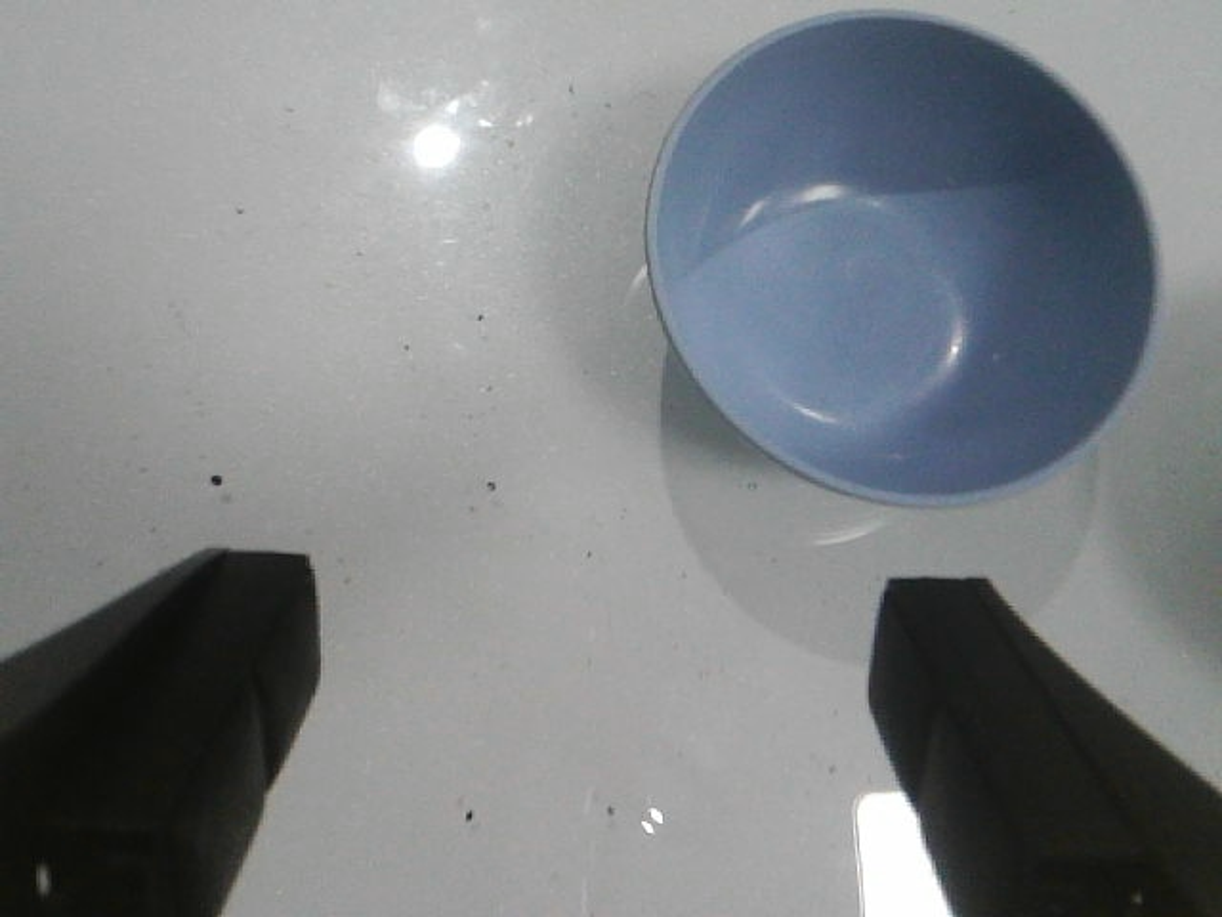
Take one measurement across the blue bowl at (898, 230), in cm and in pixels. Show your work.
True span ≈ 13.2 cm
Edge pixels: (648, 258), (1154, 258)
Apparent span = 1154 - 648 = 506 px
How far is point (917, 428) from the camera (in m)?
0.28
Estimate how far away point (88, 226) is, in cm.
28.6
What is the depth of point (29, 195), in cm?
28.7
